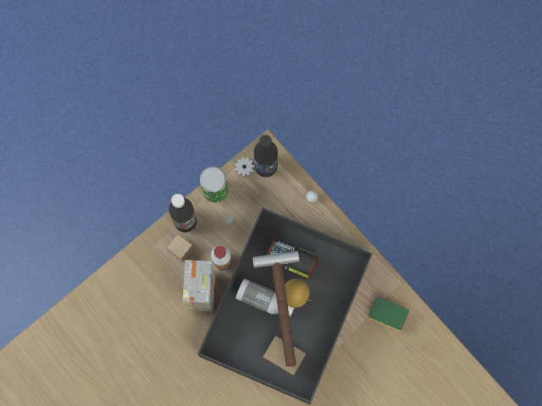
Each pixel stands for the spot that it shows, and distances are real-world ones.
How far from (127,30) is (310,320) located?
1624 mm

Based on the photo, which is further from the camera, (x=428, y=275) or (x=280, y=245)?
(x=428, y=275)

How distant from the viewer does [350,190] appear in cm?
370.0

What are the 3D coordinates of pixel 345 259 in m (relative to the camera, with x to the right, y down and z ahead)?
(0.192, 0.144, 2.696)

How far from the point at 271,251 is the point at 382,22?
1497mm

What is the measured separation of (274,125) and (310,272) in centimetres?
121.7

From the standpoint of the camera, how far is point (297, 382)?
8.608 ft

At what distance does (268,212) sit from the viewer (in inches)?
104.82

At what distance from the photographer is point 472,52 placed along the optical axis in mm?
3818

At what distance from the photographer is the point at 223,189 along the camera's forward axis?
263.6 cm

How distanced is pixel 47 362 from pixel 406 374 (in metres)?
0.898

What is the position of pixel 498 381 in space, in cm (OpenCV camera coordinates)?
(76.4, 59.9, 354.6)

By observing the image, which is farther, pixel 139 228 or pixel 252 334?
pixel 139 228

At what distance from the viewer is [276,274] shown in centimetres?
254.5

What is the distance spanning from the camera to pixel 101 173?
371.5 cm

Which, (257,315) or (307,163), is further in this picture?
(307,163)

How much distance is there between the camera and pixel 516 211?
3.681 metres
